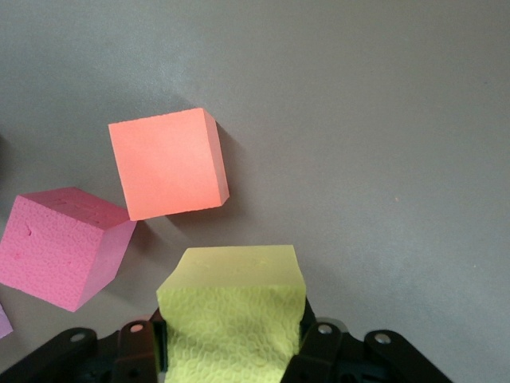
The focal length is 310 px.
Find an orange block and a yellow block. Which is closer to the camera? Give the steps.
Orange block: at (169, 163), depth ≈ 19.1 cm
Yellow block: at (229, 306), depth ≈ 12.1 cm
Depths: 12.1 < 19.1
Closer to the camera: yellow block
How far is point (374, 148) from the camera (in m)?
0.249
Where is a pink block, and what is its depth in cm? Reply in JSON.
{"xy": [64, 246], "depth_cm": 19.6}
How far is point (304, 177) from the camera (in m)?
0.251
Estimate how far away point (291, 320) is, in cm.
12.2
